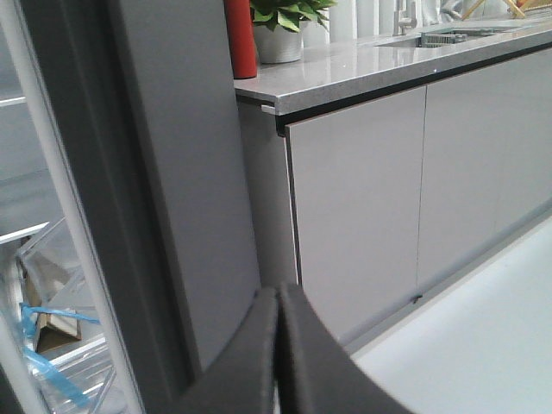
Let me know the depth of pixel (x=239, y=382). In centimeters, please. Estimated at 7.1 centimeters.
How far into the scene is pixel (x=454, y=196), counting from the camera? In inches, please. I'd say 55.5 inches.
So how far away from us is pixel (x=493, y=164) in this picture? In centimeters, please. Its depth is about 150.4 centimeters.
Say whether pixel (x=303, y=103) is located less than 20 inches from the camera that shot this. No.
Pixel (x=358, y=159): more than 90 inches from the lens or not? No.
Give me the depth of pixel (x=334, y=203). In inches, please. Approximately 41.2 inches.
